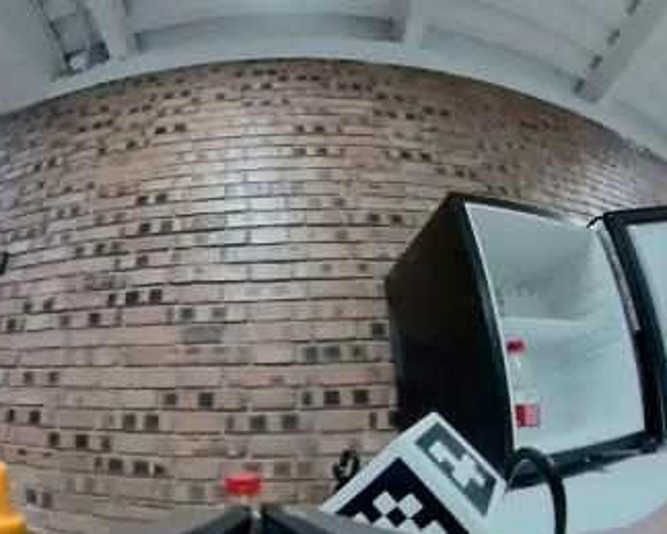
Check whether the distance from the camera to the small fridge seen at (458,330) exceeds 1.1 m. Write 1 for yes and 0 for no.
0
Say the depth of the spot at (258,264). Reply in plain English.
The camera sees the spot at (258,264) at a depth of 0.882 m.
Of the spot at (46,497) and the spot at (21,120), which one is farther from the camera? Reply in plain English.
Of the spot at (21,120) and the spot at (46,497), the more remote from the camera is the spot at (21,120).
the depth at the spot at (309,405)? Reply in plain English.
Along the camera's viewing axis, the spot at (309,405) is 0.723 m out.
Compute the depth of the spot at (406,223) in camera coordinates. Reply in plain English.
Along the camera's viewing axis, the spot at (406,223) is 1.048 m out.
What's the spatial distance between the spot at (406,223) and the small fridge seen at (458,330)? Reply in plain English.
The distance of the spot at (406,223) from the small fridge seen at (458,330) is about 0.573 m.
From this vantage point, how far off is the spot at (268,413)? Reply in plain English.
Relative to the camera, the spot at (268,413) sits at a depth of 0.692 m.
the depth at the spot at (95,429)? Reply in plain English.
The distance between the lens and the spot at (95,429) is 0.567 m.
